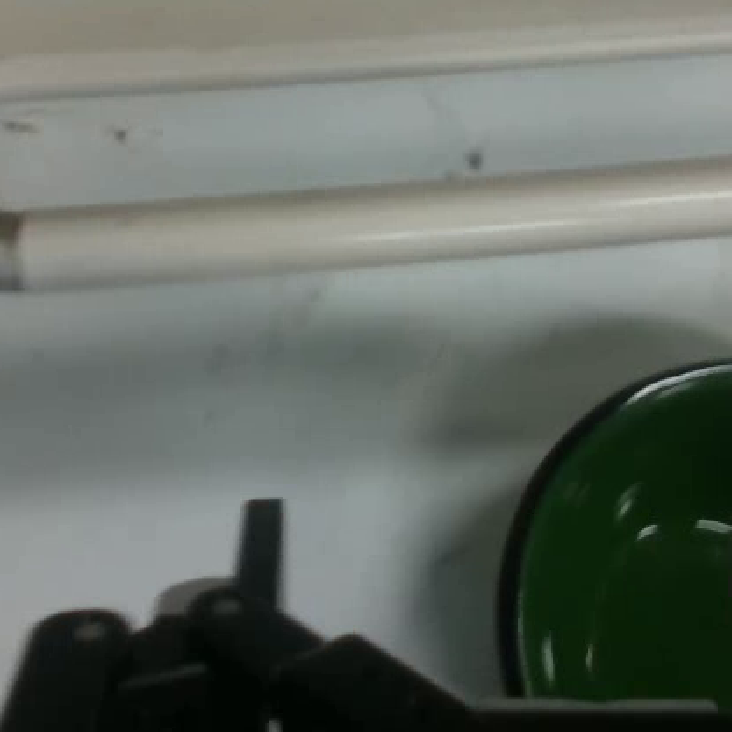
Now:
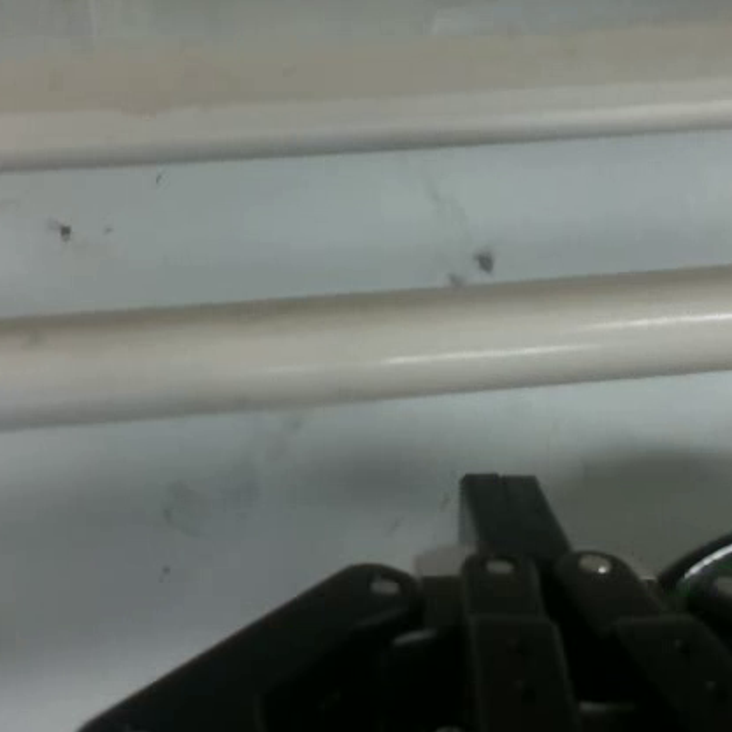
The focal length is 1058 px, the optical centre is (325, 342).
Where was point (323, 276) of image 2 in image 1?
[337, 173]
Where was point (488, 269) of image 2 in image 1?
[476, 166]
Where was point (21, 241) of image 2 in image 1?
[84, 143]
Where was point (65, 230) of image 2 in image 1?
[121, 134]
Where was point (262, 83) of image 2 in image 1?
[300, 27]
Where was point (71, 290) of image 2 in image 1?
[127, 185]
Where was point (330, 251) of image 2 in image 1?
[343, 152]
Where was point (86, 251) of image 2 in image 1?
[139, 152]
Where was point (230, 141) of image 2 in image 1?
[278, 73]
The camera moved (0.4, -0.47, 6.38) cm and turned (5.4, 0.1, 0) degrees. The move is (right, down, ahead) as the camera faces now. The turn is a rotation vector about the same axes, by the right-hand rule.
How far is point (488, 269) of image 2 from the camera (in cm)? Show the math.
In image 1: (476, 166)
Lens distortion: small
With the camera's turn undone = (476, 166) rotated by (-5.4, -0.1, 0) degrees = (472, 267)
Shift in x = 472 - 488 = -16 px
Pixels from centre = 472 - 325 = 147 px
Depth = (focal length * move right - pixels from centre * move ahead) / shift = (1058 * 0.4 - 147 * 6.38) / (-16) = (423.2 - 937.86) / (-16) = -514.66 / (-16) = 32.2 cm
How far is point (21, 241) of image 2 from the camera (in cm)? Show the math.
In image 1: (84, 143)
Lens distortion: small
With the camera's turn undone = (84, 143) rotated by (-5.4, -0.1, 0) degrees = (85, 245)
Shift in x = 85 - 21 = 64 px
Pixels from centre = 85 - 325 = -240 px
Depth = (focal length * move right - pixels from centre * move ahead) / shift = (1058 * 0.4 - (-240) * 6.38) / 64 = (423.2 - (-1531.2)) / 64 = 1954.4 / 64 = 30.5 cm
